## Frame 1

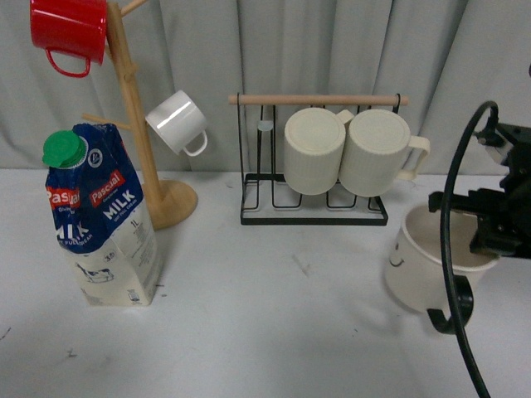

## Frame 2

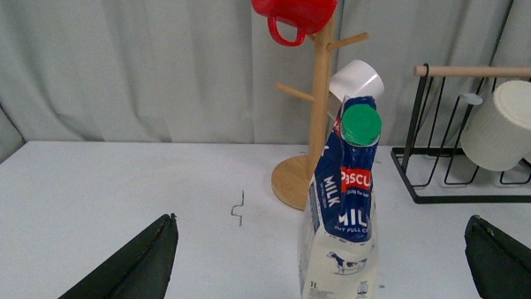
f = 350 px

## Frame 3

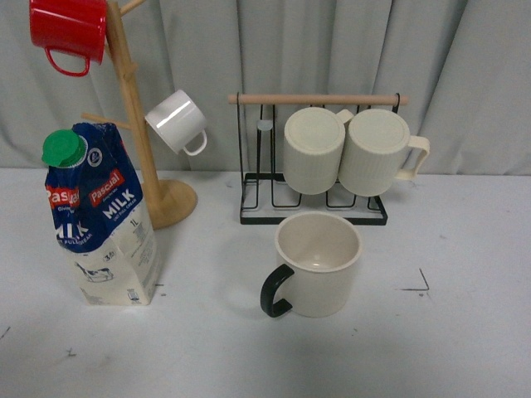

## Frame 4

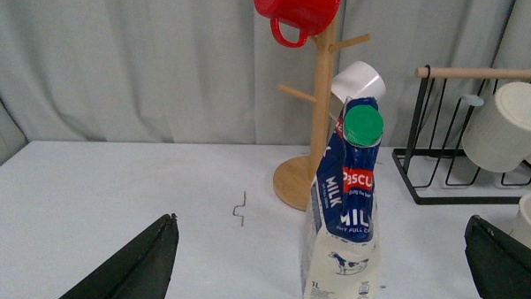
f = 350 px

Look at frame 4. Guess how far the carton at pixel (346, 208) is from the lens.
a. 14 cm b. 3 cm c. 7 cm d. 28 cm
d. 28 cm
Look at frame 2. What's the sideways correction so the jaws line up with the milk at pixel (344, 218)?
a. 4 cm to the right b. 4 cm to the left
a. 4 cm to the right
